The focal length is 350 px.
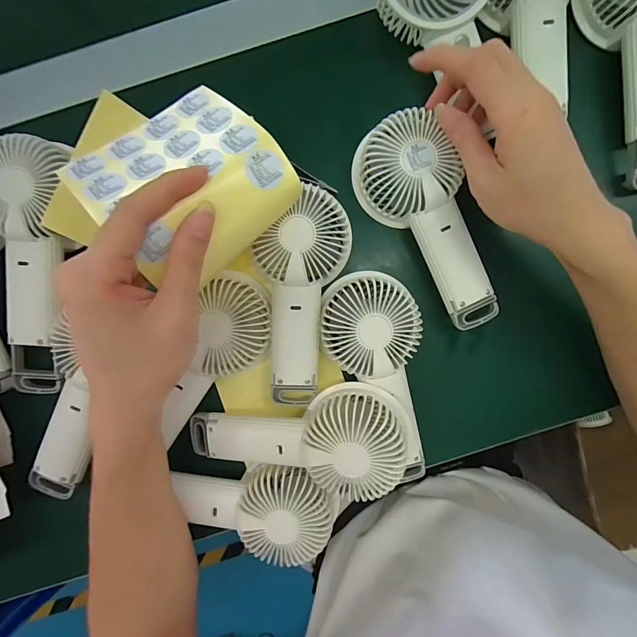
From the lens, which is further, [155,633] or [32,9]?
[32,9]

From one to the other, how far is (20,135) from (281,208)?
0.686 feet

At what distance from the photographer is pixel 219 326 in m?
0.27

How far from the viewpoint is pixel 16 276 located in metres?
0.27

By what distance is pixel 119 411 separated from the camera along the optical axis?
0.660 feet

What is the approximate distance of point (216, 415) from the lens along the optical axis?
302 millimetres

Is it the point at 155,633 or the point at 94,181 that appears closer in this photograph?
the point at 94,181

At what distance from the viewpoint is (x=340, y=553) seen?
346 millimetres

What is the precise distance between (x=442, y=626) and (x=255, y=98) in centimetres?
43.1

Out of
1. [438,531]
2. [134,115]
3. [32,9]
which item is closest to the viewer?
[134,115]

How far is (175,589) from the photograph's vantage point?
0.914 feet

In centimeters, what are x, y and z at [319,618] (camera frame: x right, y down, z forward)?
(0.1, 26.8, 31.0)

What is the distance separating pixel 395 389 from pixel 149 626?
0.856ft

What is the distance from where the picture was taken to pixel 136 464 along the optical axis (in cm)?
22.1

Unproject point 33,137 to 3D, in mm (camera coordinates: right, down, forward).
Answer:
(-215, -137, 261)

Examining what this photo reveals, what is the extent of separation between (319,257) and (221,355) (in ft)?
0.36

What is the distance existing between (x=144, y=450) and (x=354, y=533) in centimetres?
24.4

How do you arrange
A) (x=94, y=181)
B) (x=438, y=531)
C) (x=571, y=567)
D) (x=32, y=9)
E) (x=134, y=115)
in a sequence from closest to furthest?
(x=94, y=181), (x=571, y=567), (x=134, y=115), (x=438, y=531), (x=32, y=9)

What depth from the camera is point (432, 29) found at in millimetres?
262

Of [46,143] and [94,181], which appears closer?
[94,181]

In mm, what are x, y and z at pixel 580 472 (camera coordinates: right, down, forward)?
(406, 239, 537)

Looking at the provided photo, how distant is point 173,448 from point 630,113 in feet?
1.56

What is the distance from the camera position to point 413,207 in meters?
0.28
